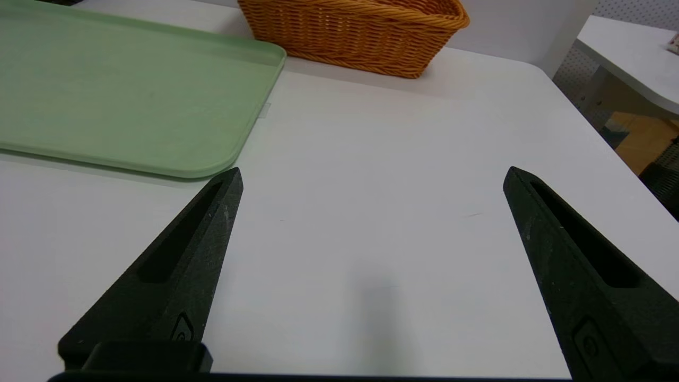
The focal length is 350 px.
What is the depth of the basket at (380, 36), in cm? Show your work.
Physical size ~ 23.9 cm
Edges: (257, 38), (449, 38)
Size in the image = 449 - 257 = 192 px
Depth = focal length * physical size / size in the image = 350 * 23.9 / 192 = 43.6 cm
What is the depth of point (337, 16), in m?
0.39
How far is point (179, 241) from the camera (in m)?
0.09
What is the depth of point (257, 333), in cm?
18.3
